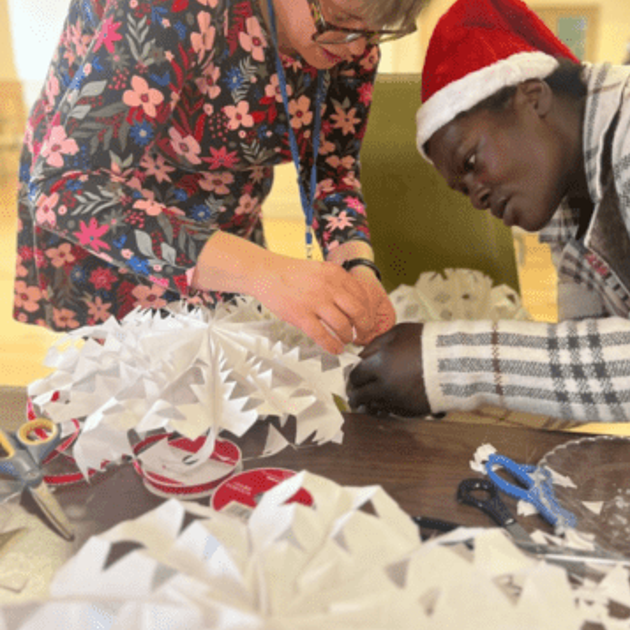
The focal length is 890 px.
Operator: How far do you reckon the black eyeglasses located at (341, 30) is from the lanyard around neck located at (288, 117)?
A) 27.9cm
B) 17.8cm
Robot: B
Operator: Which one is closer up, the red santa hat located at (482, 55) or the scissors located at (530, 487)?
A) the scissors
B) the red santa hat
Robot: A
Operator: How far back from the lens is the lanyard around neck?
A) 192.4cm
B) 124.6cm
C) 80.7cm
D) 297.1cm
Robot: B
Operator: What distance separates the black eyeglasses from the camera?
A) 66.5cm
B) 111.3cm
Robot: B
